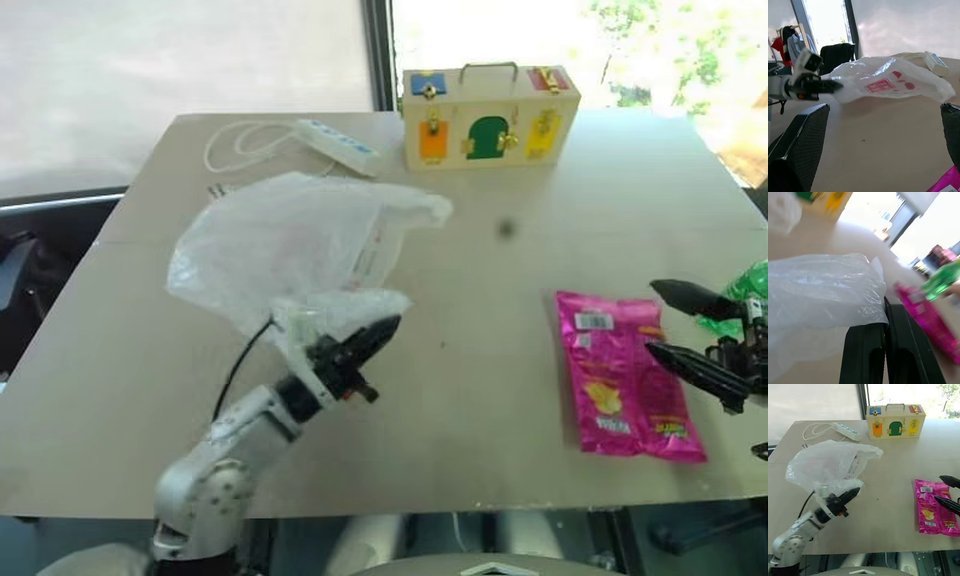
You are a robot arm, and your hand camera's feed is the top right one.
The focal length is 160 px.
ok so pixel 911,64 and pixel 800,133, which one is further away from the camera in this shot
pixel 911,64
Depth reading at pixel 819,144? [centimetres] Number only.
8
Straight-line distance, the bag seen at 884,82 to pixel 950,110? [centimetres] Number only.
35
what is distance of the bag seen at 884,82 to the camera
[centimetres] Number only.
43
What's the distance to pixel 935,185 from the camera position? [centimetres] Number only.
18
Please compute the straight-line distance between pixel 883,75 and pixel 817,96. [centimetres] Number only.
19
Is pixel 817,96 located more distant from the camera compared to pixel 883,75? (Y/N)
N
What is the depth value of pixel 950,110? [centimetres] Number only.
9
